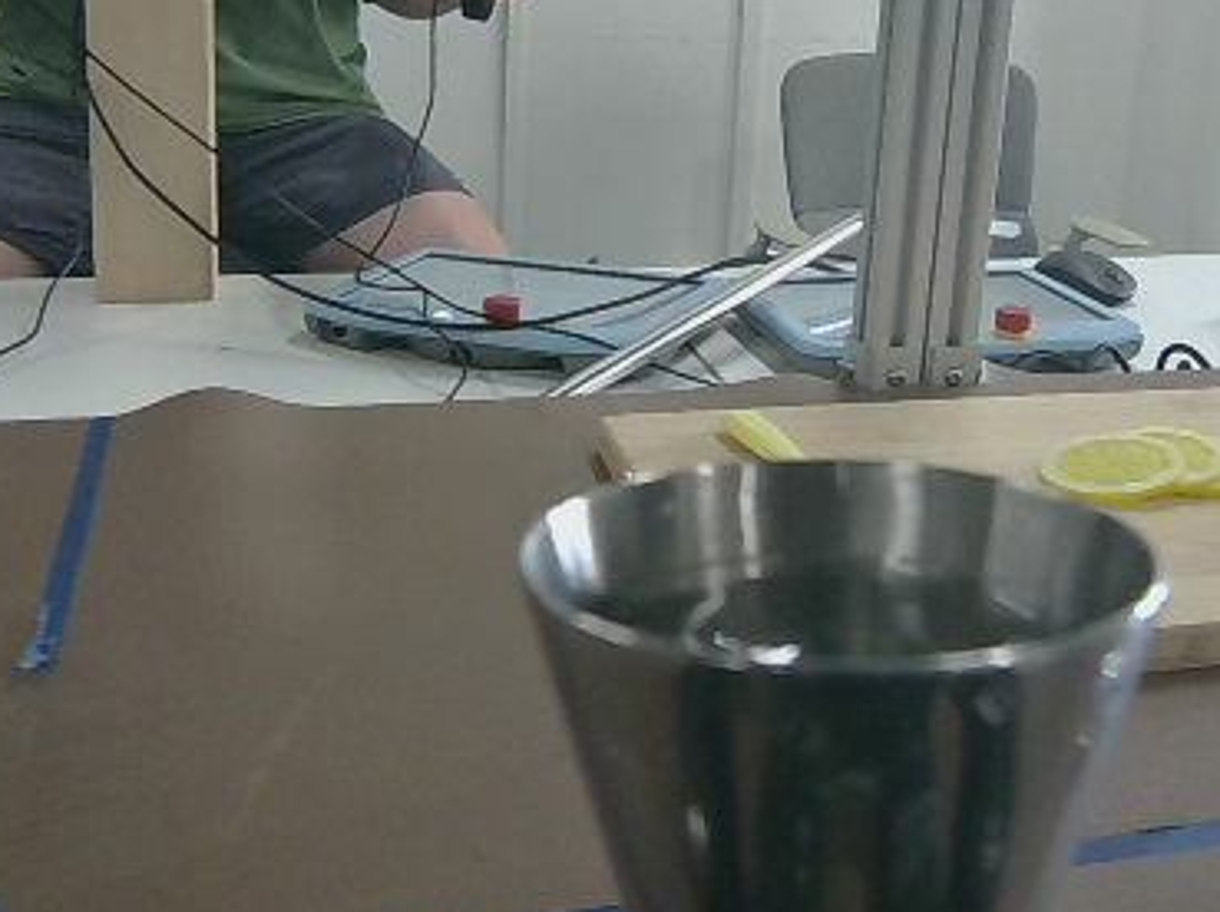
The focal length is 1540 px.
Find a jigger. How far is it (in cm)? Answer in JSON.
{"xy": [848, 682], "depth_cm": 18.0}
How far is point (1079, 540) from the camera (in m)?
0.226
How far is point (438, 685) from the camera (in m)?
0.482
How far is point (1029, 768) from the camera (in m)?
0.190
